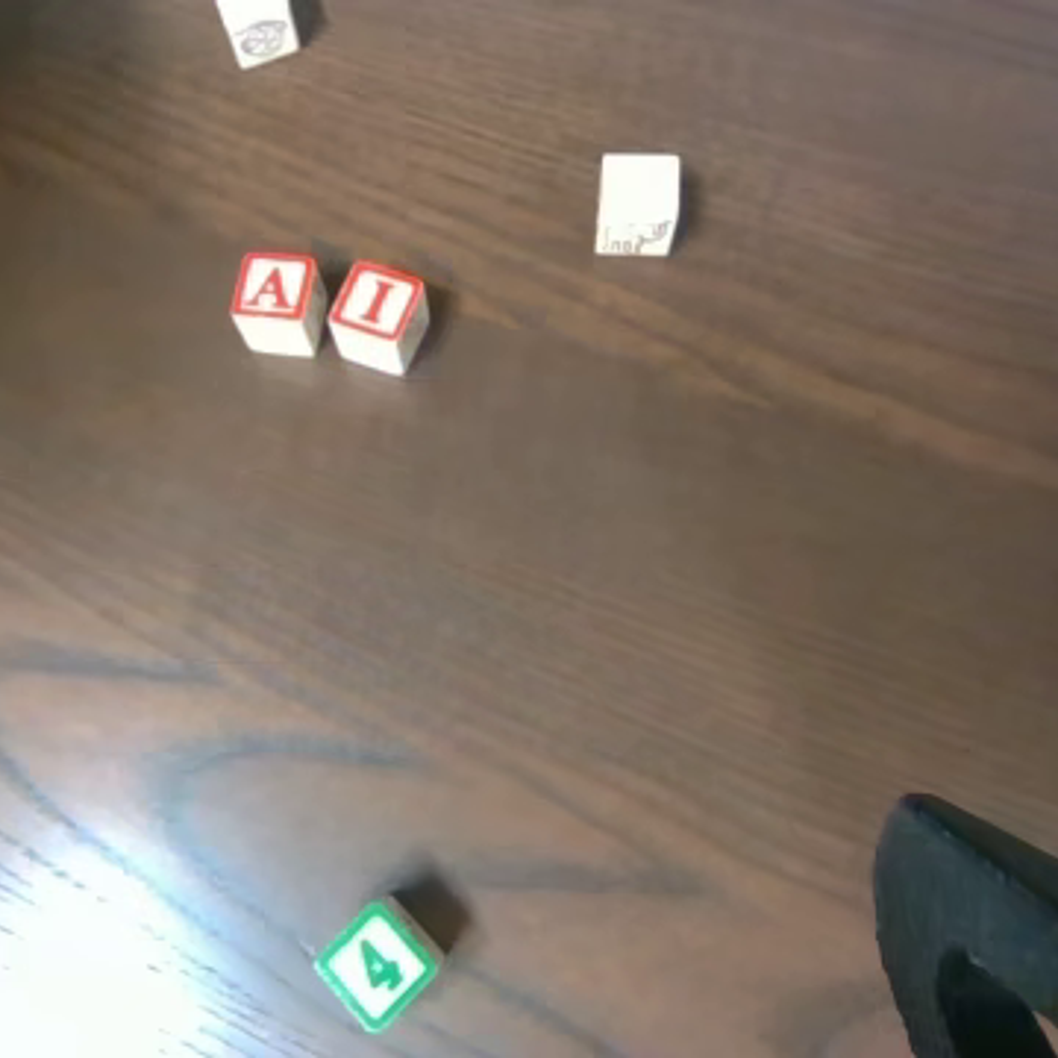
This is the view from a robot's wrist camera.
* **the stray block @ (383,312)_width:** 4 cm
* **depth to the stray block @ (383,312):** 37 cm
